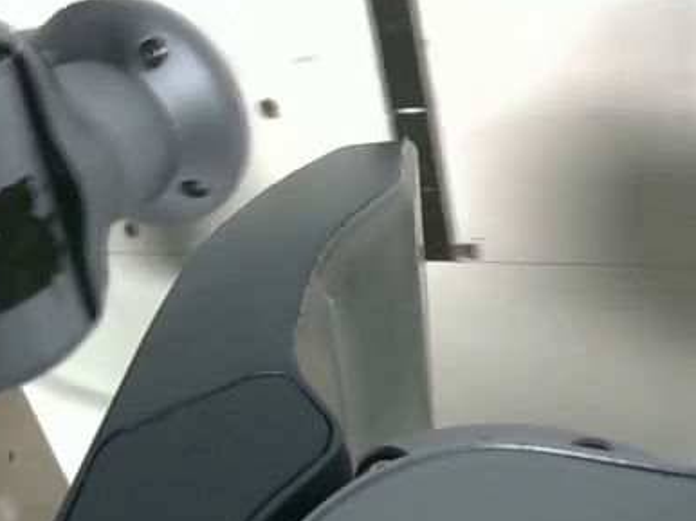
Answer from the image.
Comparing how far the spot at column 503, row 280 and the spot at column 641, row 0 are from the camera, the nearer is the spot at column 641, row 0.
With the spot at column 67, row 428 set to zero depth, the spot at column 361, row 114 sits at -19.4 cm.
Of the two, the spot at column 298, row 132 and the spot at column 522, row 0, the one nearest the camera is the spot at column 522, row 0.
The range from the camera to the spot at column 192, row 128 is 29.4 cm.
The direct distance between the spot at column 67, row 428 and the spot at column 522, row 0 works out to 39.3 cm.
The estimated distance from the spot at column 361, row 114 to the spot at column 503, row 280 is 9.2 cm.
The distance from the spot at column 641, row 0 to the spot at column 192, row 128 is 18.0 cm.
